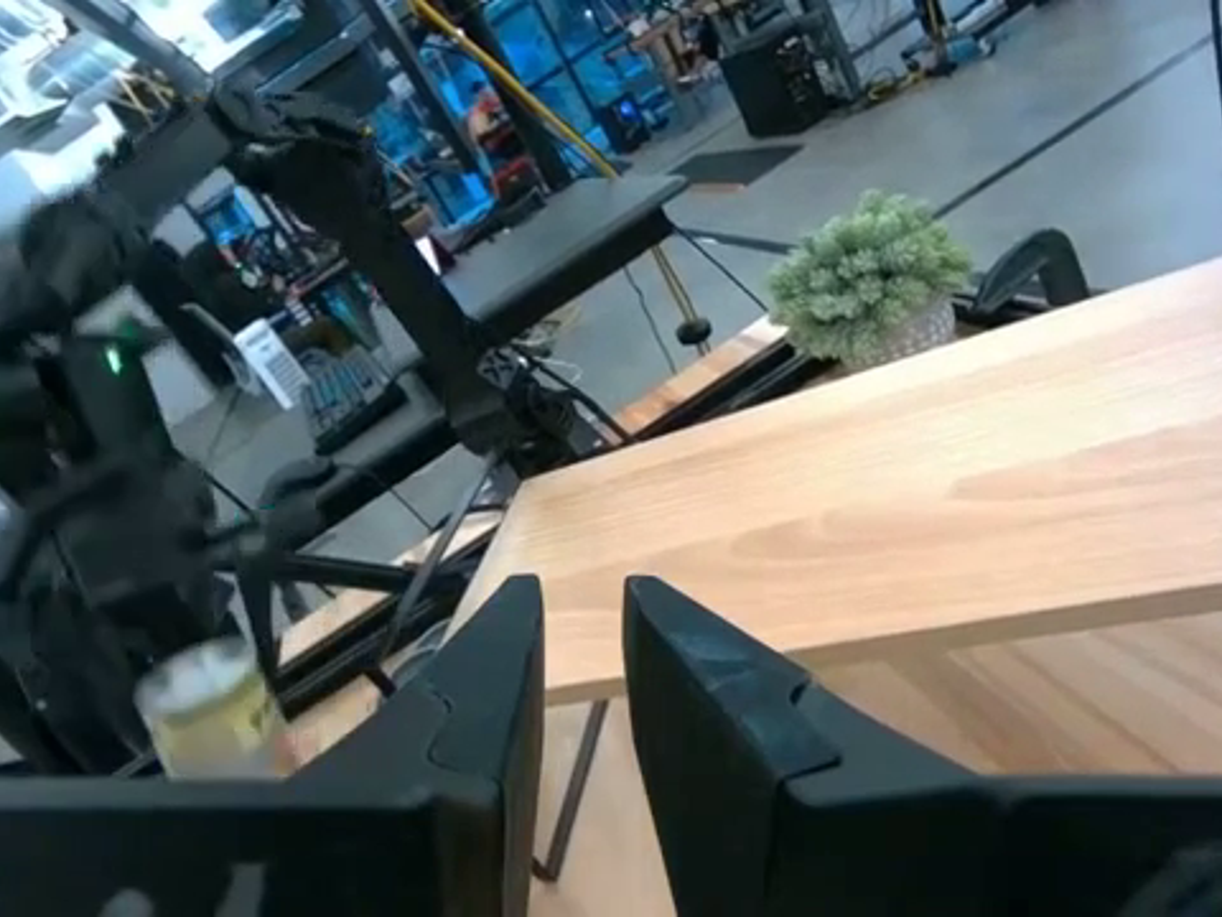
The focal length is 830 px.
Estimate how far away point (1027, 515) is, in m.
0.302
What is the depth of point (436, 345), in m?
0.694
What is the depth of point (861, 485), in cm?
36.6
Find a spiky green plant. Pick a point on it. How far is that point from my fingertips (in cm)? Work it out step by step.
Where the fingertips would meet: pixel (593, 604), depth ≈ 10.9 cm
Spiky green plant: pixel (879, 266), depth ≈ 62.9 cm
Ahead = object depth - fingertip depth = 62.9 - 10.9 = 52.0 cm
Right of the fingertips ≈ 27.0 cm
Down from the fingertips ≈ -17.0 cm
Distance = √(ahead² + right² + down²) = √(52.0² + 27.0² + (-17.0)²) = 61.0 cm
